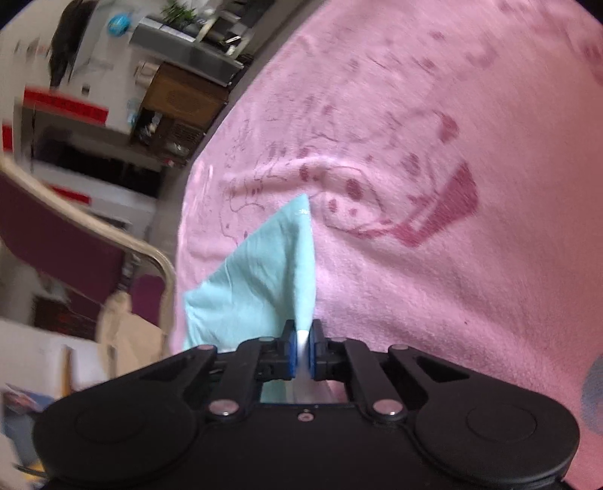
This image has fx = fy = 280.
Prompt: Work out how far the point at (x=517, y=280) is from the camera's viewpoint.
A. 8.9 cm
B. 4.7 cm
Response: A.

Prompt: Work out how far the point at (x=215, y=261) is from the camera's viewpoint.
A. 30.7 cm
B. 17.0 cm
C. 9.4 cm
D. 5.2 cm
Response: A.

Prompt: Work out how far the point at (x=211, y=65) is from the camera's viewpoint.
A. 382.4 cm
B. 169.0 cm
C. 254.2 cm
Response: B.

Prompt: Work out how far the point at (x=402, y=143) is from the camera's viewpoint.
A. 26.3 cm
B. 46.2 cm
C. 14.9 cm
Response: C.

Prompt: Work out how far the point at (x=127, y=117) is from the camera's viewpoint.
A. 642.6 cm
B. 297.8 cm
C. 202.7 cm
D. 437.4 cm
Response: C.

